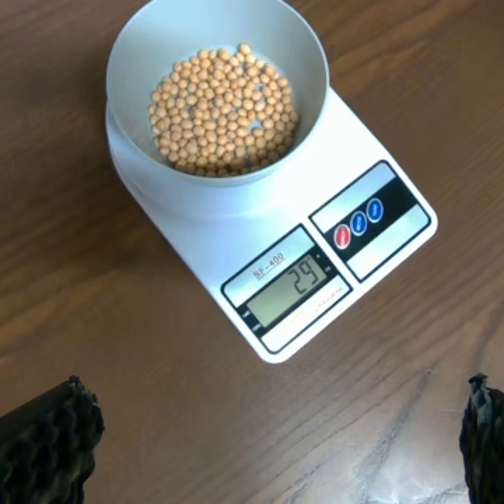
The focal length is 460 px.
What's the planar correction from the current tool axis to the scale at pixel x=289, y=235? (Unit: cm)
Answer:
Right by 0.3 cm, down by 4.8 cm.
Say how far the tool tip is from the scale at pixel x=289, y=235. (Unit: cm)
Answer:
Approximately 20.4 cm.
